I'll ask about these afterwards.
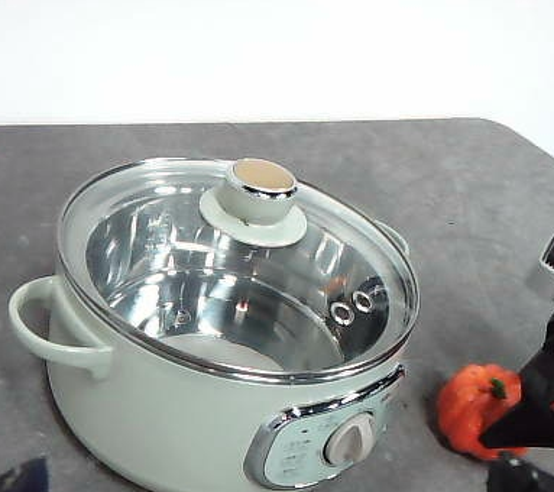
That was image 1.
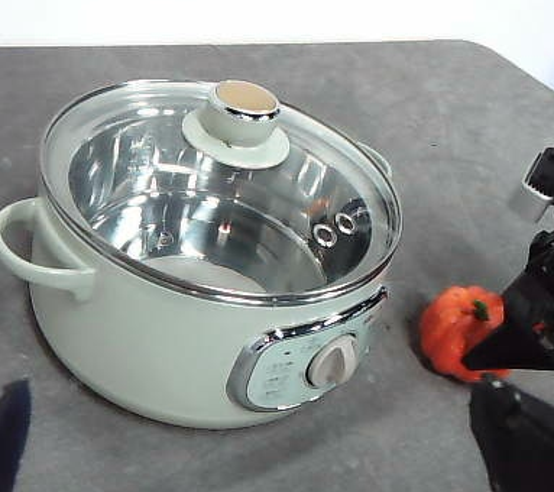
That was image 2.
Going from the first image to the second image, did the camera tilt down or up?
Down

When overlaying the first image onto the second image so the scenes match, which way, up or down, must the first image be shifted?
Up

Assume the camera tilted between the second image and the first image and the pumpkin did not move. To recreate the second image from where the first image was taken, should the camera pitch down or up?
Down

